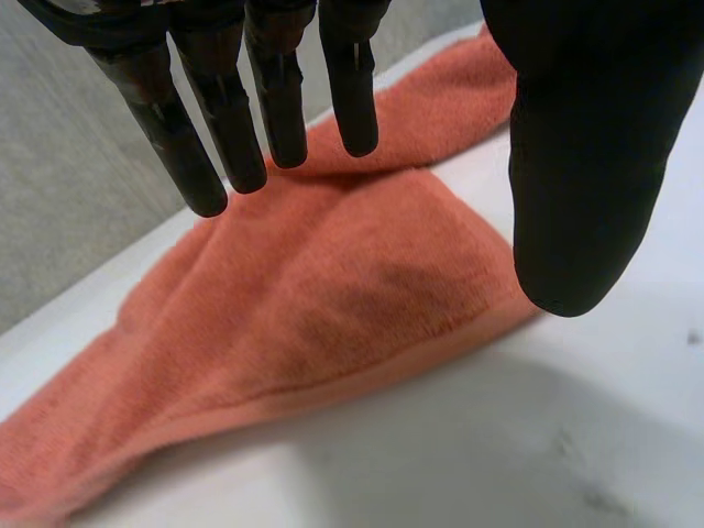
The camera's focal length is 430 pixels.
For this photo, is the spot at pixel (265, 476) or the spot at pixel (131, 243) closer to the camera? spot at pixel (265, 476)
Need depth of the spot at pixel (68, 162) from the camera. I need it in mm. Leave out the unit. 589
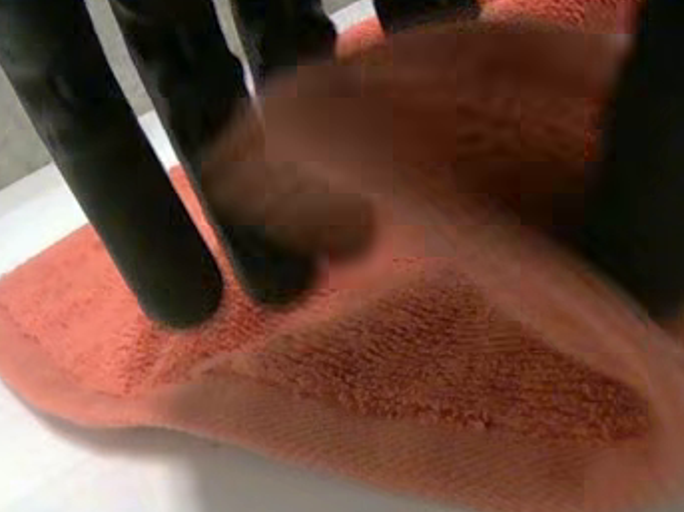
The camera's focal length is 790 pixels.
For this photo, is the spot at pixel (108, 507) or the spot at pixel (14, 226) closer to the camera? spot at pixel (108, 507)
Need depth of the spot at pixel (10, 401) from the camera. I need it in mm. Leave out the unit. 239
